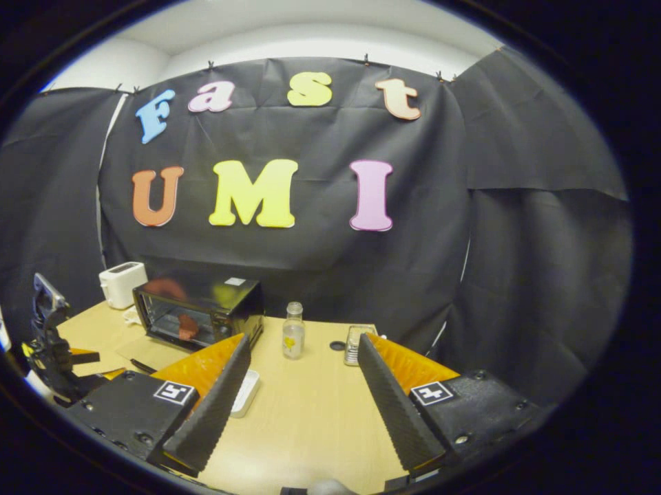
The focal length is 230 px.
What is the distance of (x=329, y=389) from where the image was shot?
1.339 ft

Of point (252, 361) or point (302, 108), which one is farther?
point (302, 108)

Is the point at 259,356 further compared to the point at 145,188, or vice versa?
the point at 145,188

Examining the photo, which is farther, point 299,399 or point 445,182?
point 445,182

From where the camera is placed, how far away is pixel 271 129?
773 millimetres

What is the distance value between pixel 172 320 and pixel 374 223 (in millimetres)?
801

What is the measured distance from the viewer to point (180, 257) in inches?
32.07

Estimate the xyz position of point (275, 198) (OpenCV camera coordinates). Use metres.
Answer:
(-0.207, -0.218, 0.814)

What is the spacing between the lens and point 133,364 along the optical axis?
0.313m

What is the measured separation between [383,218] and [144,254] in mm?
1123

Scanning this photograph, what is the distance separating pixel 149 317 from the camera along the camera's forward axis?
0.446 metres

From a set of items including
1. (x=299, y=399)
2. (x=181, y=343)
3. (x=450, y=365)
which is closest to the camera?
(x=299, y=399)

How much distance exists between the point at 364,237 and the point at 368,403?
24.97 inches

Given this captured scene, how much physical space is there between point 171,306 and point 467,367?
110.9 cm

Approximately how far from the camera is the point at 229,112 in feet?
2.370

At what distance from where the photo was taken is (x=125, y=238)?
0.786 meters

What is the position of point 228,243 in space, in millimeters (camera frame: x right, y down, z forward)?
(-411, -19, 822)

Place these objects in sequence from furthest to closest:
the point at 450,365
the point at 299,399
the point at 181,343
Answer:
the point at 450,365
the point at 181,343
the point at 299,399

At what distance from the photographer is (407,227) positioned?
827mm

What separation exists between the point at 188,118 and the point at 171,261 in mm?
790

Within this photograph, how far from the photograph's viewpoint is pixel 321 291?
2.838 ft

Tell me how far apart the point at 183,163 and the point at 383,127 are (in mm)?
875

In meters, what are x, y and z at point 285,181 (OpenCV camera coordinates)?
(-0.168, -0.294, 0.807)
